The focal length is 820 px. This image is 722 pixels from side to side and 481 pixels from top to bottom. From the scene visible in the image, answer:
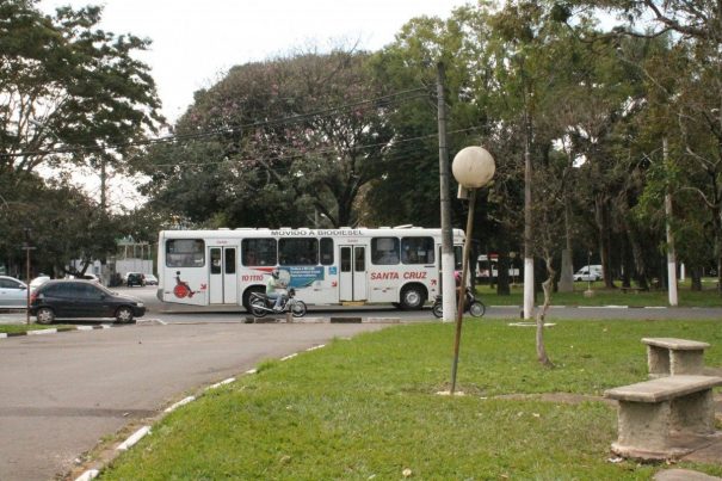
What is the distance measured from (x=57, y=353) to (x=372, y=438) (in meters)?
11.2

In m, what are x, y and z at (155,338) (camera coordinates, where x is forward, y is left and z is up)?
(19.77, 4.97, -2.37)

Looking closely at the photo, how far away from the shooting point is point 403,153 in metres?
38.7

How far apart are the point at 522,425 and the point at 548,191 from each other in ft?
76.0

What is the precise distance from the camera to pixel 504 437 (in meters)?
6.71

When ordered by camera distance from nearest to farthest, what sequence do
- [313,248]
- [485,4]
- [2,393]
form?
[2,393], [313,248], [485,4]

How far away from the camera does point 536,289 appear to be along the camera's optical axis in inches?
1670

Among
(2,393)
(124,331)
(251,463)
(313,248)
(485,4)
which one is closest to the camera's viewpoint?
(251,463)

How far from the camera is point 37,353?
1614 centimetres

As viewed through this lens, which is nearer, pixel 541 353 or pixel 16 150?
pixel 541 353

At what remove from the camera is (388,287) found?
2989 centimetres

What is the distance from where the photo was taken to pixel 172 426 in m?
7.71

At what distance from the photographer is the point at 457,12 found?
38.0 metres

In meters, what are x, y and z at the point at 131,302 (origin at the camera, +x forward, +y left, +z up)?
(26.61, 7.47, -2.02)

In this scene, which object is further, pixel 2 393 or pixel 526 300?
pixel 526 300

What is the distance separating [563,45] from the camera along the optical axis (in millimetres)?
16859

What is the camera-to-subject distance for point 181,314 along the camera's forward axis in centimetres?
3089

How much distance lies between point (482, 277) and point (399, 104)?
4121 centimetres

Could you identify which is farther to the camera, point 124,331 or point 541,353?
point 124,331

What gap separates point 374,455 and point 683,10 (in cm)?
1417

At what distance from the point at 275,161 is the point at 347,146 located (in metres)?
3.81

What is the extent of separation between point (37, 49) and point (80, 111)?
4.56 m

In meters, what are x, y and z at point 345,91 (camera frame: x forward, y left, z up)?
(39.06, 0.74, 7.14)
